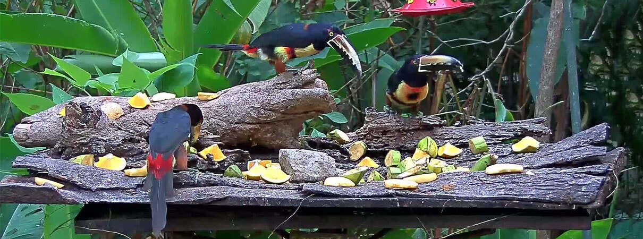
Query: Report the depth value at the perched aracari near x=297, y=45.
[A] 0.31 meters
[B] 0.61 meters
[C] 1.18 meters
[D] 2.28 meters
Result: D
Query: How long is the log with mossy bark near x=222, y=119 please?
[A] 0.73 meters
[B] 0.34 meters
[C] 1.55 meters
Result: A
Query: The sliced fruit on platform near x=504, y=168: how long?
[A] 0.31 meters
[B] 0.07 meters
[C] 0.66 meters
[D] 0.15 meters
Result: B
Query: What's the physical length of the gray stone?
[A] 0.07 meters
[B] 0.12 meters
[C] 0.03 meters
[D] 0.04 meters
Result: B
